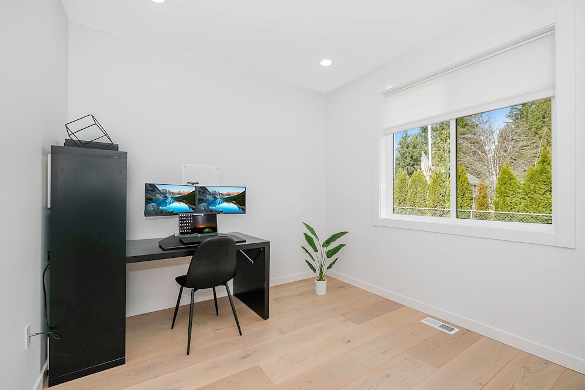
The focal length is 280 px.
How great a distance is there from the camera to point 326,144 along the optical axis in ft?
13.9

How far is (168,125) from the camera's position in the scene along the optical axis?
2.96 metres

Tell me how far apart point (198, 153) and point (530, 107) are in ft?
10.3

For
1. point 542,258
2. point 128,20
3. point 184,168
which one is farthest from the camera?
point 184,168

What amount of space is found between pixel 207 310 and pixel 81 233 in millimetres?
1516

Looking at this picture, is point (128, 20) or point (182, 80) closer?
point (128, 20)

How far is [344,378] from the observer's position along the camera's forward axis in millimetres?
1867

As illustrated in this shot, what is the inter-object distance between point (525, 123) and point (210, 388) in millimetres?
3089

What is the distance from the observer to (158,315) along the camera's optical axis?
110 inches

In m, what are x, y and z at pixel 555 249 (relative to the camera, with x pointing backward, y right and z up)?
(-2.03, 1.91, -0.40)

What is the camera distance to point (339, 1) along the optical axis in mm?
2221

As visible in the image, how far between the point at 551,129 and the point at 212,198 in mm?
3076

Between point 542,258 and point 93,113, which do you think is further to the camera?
point 93,113

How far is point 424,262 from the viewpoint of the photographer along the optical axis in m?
2.90

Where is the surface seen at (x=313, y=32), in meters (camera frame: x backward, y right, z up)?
(-2.63, 0.20, 1.53)

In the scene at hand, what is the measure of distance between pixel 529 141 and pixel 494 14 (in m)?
1.10

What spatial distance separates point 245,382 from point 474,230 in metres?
2.23

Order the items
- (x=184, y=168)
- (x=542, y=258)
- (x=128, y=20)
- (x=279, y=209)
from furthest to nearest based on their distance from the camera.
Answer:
1. (x=279, y=209)
2. (x=184, y=168)
3. (x=128, y=20)
4. (x=542, y=258)

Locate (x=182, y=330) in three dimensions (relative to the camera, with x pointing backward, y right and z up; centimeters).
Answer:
(-249, -98, -121)

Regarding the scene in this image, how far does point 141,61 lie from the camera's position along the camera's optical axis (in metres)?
2.82

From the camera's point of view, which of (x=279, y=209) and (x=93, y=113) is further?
(x=279, y=209)

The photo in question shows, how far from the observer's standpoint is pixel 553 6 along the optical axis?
6.64ft

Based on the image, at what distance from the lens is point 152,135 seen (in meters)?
2.87
